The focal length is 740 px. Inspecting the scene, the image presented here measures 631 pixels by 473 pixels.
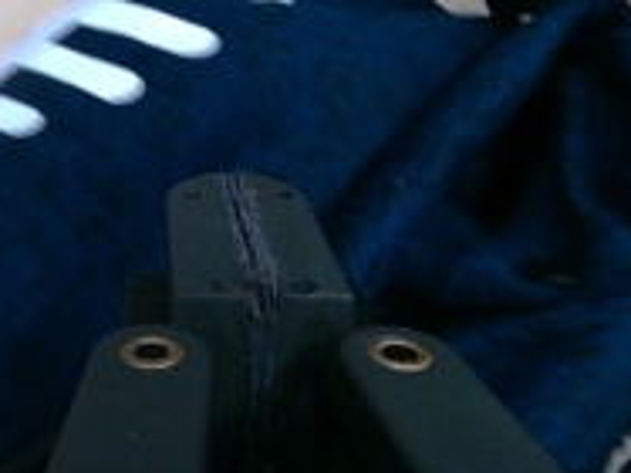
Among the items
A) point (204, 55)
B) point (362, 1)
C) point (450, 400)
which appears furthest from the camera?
point (362, 1)

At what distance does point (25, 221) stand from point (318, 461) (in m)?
0.075

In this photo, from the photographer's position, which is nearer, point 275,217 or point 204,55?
point 275,217

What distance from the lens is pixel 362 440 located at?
6.8 cm

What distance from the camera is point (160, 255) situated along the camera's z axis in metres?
0.141

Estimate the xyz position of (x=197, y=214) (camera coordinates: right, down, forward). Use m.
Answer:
(-0.016, -0.003, 0.096)

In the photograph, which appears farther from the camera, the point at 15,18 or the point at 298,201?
the point at 15,18

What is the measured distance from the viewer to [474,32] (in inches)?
7.68

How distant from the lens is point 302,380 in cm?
8.2

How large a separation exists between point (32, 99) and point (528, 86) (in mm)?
113

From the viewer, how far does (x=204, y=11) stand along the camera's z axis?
0.556 ft

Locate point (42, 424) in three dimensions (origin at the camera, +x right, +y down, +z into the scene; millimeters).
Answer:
(-46, 32, 120)

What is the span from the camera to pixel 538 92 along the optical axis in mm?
187

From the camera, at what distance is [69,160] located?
0.458 feet

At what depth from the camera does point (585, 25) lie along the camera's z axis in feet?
0.622

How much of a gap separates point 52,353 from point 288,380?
6.1cm

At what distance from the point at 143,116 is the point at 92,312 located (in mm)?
43

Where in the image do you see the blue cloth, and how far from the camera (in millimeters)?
[126,160], 142 millimeters
